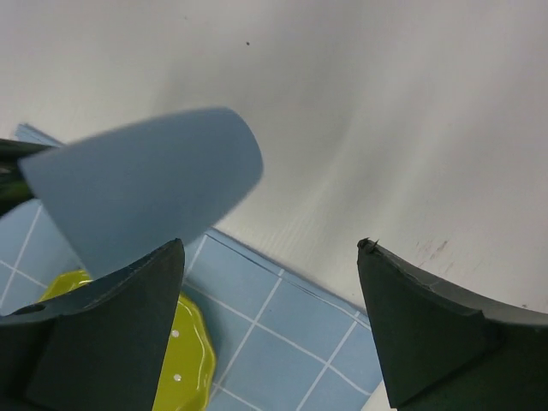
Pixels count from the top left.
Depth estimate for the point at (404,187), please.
about 29.9 centimeters
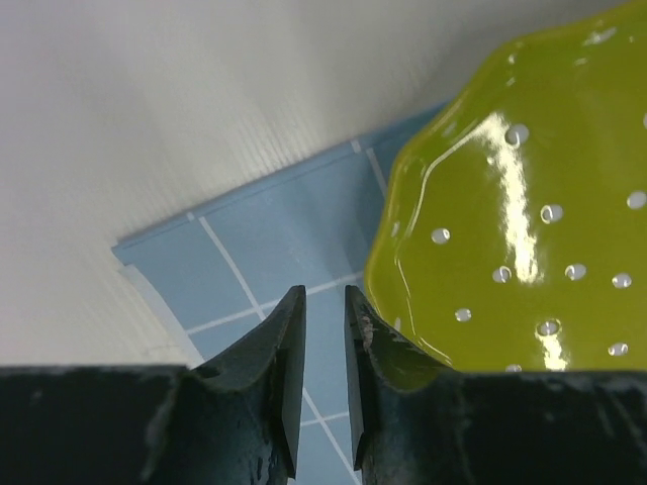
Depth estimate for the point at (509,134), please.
about 15.2 centimeters
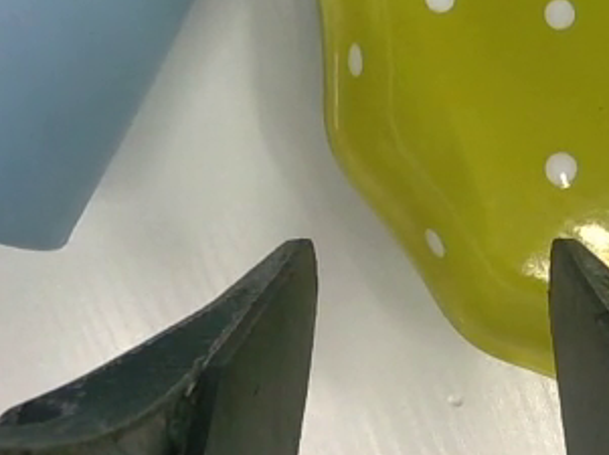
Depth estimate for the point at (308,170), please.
about 19.1 centimeters
